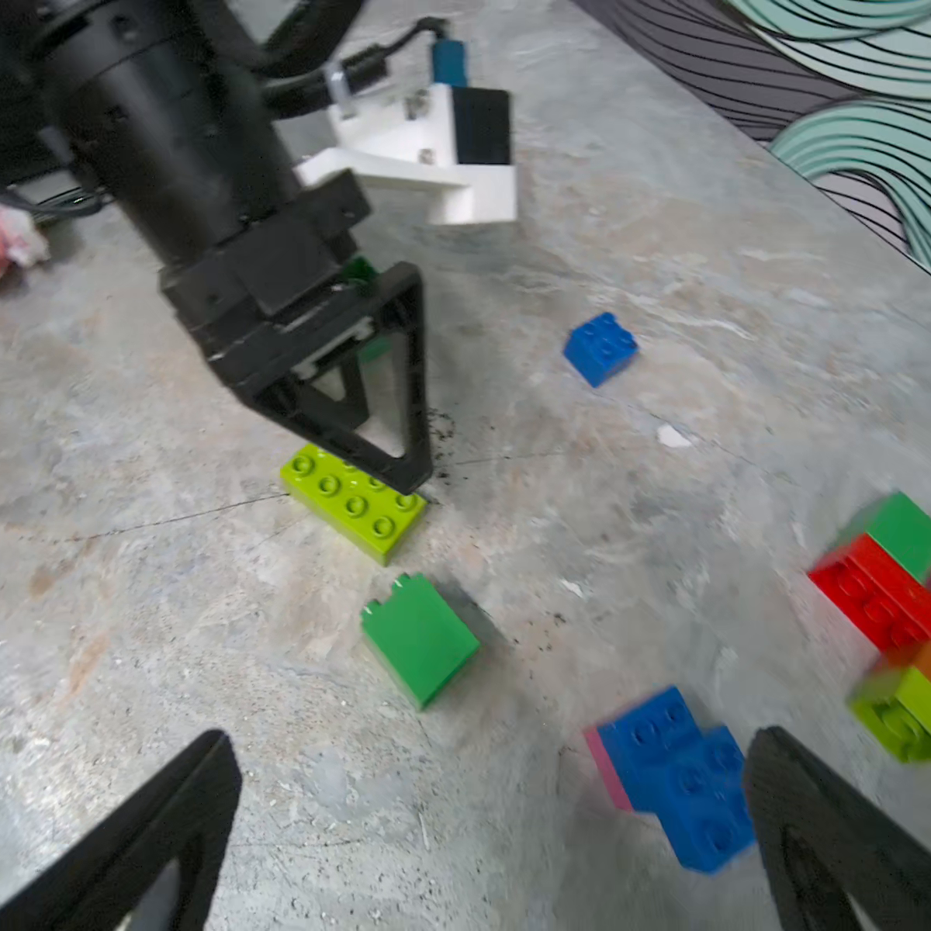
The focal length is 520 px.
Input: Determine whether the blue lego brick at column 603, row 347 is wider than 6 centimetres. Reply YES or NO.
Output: NO
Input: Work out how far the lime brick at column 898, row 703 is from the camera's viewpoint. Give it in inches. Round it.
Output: 10 inches
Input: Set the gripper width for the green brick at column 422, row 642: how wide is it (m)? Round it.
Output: 0.03 metres
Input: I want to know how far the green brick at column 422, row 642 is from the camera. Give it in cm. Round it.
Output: 21 centimetres
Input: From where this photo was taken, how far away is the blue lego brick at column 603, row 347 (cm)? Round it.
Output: 31 centimetres
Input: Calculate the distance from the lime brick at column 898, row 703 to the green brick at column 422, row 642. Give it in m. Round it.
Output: 0.22 metres
